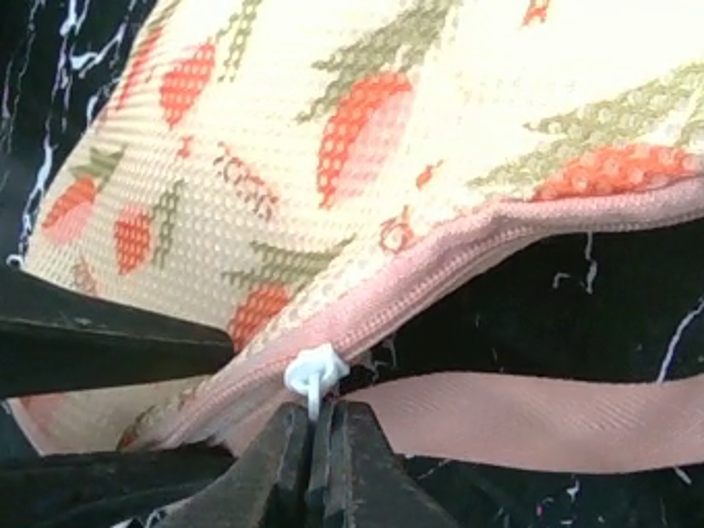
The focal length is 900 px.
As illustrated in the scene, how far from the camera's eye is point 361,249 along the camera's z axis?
15.6 cm

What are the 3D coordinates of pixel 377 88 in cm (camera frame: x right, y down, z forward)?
(0.5, -3.3, 17.0)

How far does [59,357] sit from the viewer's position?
6.62 inches

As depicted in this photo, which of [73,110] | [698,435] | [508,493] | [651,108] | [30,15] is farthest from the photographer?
[30,15]

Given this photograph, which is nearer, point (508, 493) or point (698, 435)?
point (698, 435)

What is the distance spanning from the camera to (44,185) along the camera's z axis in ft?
1.265

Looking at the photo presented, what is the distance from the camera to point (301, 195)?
0.587ft

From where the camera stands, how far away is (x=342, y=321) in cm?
14.9

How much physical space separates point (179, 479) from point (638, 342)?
0.097 meters

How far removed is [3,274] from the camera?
15.6cm

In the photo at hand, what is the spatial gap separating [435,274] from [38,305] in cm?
7.0

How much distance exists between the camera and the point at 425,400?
212 mm

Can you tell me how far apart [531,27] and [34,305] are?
9.7 centimetres

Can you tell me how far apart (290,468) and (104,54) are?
0.924 feet

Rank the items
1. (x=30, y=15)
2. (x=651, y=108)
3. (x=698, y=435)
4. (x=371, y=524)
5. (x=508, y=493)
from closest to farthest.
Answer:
(x=371, y=524)
(x=651, y=108)
(x=698, y=435)
(x=508, y=493)
(x=30, y=15)

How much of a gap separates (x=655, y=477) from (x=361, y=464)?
9.6 centimetres

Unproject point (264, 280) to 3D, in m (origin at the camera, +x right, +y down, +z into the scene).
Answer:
(-0.018, 0.004, 0.182)

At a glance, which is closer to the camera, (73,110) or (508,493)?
(508,493)

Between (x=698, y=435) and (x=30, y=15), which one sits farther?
(x=30, y=15)

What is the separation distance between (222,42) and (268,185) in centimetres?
4.0

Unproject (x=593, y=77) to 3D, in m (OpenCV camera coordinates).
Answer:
(0.037, -0.029, 0.140)

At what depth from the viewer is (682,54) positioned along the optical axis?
0.133 metres

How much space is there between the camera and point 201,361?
0.597ft
